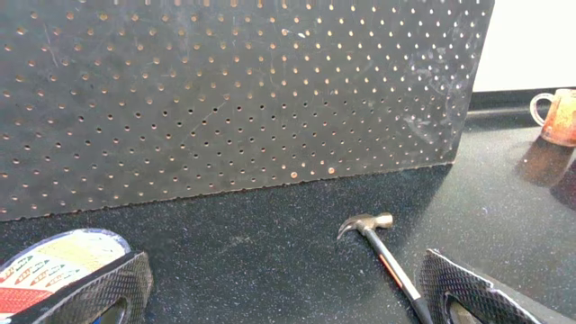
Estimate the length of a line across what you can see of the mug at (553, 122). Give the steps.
Actual size ≈ 8.5 cm
Edge pixels: (553, 94), (553, 142)
Apparent size = 142 - 94 = 48 px
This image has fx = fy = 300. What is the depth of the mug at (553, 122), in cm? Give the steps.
Depth = focal length × actual size / apparent size = 300 × 8.5 / 48 = 53.1 cm
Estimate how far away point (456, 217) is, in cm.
33.6
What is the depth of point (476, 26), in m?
0.36
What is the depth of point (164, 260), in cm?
26.6
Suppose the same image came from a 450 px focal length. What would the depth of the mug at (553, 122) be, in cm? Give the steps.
Depth = focal length × actual size / apparent size = 450 × 8.5 / 48 = 79.7 cm
